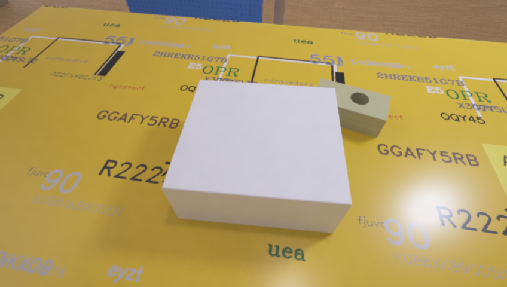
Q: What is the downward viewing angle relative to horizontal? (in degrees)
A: 52
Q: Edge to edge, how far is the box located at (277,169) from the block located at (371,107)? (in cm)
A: 0.9
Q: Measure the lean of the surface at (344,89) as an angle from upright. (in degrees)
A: 90
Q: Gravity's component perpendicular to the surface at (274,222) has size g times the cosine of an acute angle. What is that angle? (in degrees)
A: 90
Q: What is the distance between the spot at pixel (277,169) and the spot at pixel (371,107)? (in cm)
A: 18.1
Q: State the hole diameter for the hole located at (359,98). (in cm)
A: 2.5
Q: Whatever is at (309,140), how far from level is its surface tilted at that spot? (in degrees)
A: 0
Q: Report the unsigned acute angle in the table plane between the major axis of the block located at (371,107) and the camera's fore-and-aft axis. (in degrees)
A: 66
